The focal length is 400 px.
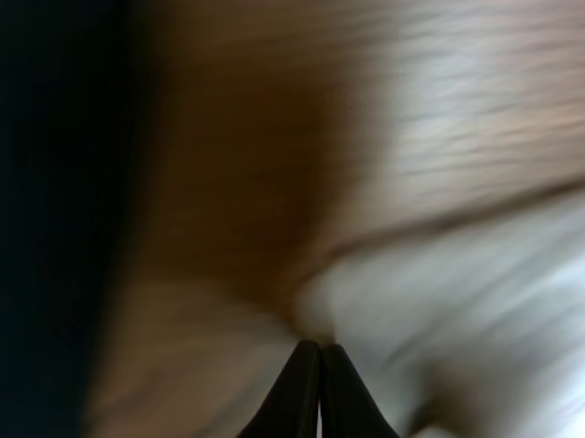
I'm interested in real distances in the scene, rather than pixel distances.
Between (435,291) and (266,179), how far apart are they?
2.02 inches

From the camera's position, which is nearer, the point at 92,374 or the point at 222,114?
the point at 222,114

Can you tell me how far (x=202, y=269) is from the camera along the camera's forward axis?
0.10 m

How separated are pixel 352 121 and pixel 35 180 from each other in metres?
0.07

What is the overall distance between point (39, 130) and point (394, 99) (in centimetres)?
8.0

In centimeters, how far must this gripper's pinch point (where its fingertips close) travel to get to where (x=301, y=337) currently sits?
1.3

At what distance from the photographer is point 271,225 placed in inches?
3.86

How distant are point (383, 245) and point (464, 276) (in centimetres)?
2.3

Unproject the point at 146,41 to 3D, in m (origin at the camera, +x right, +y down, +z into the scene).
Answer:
(-0.031, -0.038, 0.088)

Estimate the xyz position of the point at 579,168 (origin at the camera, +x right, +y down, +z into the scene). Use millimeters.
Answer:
(67, -12, 87)

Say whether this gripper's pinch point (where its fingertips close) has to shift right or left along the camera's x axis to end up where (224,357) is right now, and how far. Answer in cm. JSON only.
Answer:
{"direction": "left", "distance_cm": 2.5}

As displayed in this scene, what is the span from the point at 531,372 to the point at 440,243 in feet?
0.15

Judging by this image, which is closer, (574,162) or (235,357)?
(574,162)

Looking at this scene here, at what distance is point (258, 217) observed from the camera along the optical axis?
98 mm

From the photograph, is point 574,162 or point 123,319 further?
point 123,319

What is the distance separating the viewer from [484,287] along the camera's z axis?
0.10 metres

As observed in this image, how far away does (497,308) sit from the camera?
99mm

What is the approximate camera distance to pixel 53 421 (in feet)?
0.39

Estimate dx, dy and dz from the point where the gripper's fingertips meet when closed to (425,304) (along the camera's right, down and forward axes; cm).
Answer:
(2.9, -1.2, 0.5)

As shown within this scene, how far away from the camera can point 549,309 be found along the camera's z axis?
0.319 ft

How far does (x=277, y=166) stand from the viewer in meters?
0.09

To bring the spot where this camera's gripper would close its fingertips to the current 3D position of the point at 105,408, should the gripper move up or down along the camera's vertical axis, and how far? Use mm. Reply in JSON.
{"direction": "down", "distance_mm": 21}

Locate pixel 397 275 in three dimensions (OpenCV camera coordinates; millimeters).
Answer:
(27, 14, 99)

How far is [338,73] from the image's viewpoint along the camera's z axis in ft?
0.28

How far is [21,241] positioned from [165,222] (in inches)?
1.40
